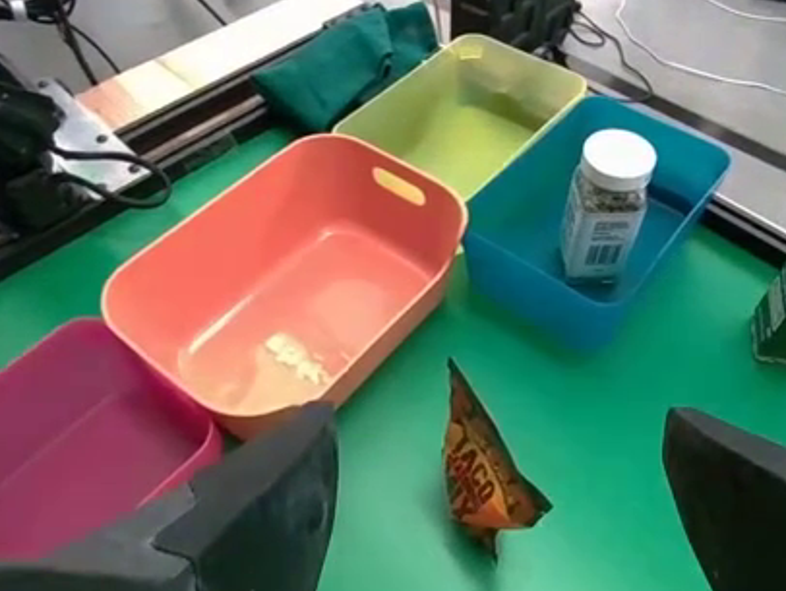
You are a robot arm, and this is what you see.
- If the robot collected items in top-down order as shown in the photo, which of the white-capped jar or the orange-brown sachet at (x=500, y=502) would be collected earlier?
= the white-capped jar
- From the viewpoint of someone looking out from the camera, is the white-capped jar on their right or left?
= right
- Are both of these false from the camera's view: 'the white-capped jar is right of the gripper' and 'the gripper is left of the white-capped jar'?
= no
